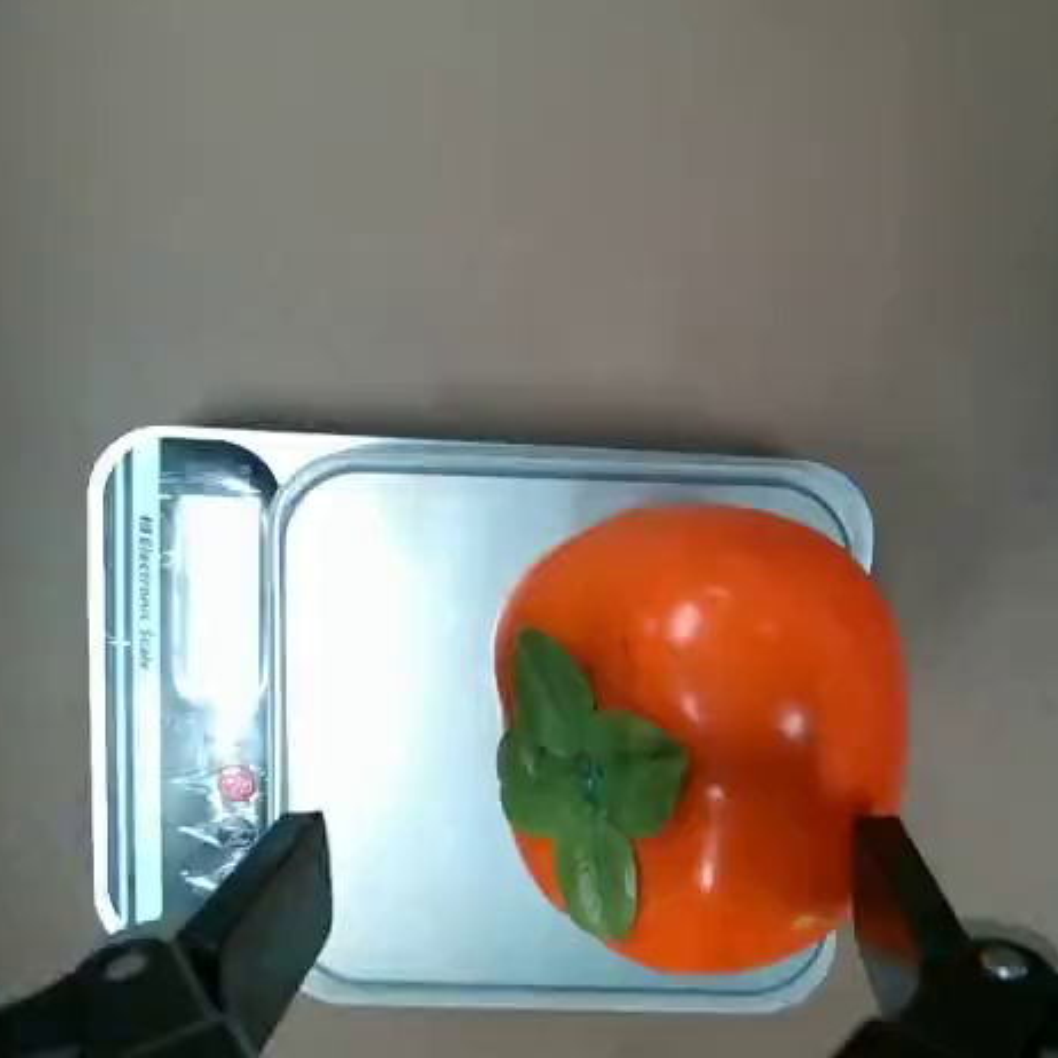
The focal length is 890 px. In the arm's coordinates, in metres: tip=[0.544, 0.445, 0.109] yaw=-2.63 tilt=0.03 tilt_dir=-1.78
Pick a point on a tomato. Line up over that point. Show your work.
Tomato: pixel (701, 727)
Where the gripper would land: (597, 822)
Gap right in the picture ≈ 0.018 m
Gap up in the picture ≈ 0.022 m
Picture right, in the arm's axes = (cos(yaw), sin(yaw)) = (cos(-2.63), sin(-2.63)) = (-0.872, -0.490)
Picture up, in the arm's axes = (-sin(yaw), cos(yaw)) = (0.490, -0.872)
Move = gap right × picture right + gap up × picture up = 0.018 × (-0.872, -0.490) + 0.022 × (0.490, -0.872) = (-0.005, -0.028) m
Goal = tip + move = (0.544, 0.445) + (-0.005, -0.028) = (0.539, 0.417) m
Distance to move = √((-0.005)² + (-0.028)²) = 0.028 m
Lined up before the move (within 0.02 m)? 0.028 ≥ 0.02, so no
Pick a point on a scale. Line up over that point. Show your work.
Scale: pixel (372, 717)
Where the gripper would land: (597, 822)
Gap right in the picture ≈ -0.059 m
Gap up in the picture ≈ -0.003 m
Picture right, in the arm's axes = (cos(yaw), sin(yaw)) = (cos(-2.63), sin(-2.63)) = (-0.872, -0.490)
Picture up, in the arm's axes = (-sin(yaw), cos(yaw)) = (0.490, -0.872)
Move = gap right × picture right + gap up × picture up = -0.059 × (-0.872, -0.490) + (-0.003) × (0.490, -0.872) = (0.050, 0.032) m
Goal = tip + move = (0.544, 0.445) + (0.050, 0.032) = (0.594, 0.477) m
Distance to move = √(0.050² + 0.032²) = 0.059 m
Lined up before the move (within 0.02 m)? 0.059 ≥ 0.02, so no
